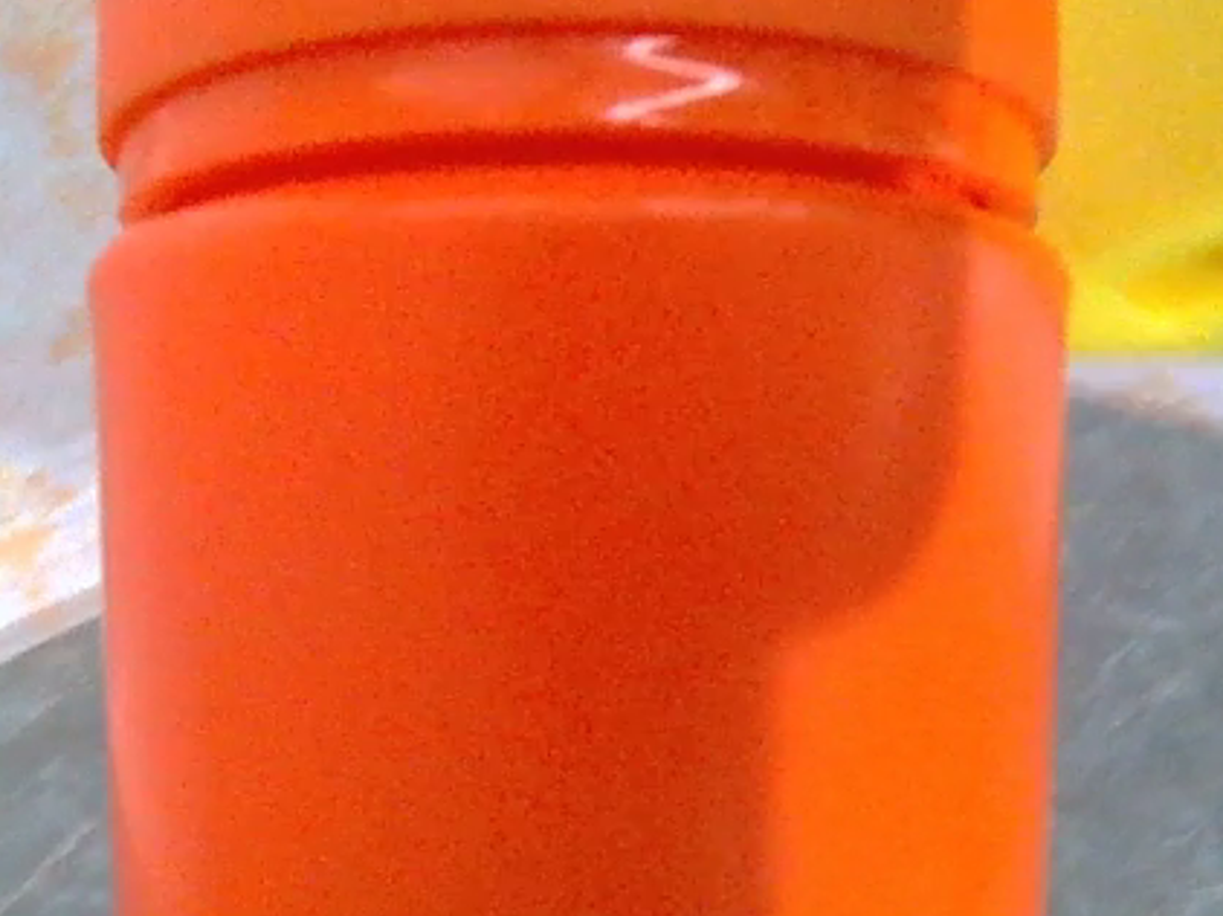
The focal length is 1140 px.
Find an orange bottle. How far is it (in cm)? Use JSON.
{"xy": [578, 297], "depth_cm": 4.7}
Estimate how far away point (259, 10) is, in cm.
4.9
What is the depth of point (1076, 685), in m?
0.398
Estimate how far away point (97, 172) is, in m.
0.464
